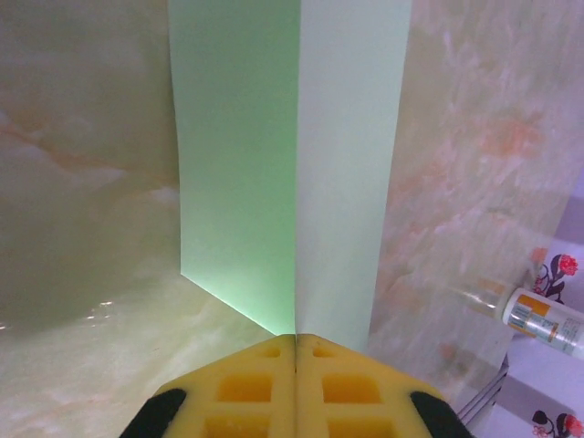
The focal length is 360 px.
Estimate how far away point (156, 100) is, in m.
0.087
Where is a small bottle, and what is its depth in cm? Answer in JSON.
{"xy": [538, 317], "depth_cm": 40.8}
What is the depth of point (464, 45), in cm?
17.6
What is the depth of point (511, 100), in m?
0.239
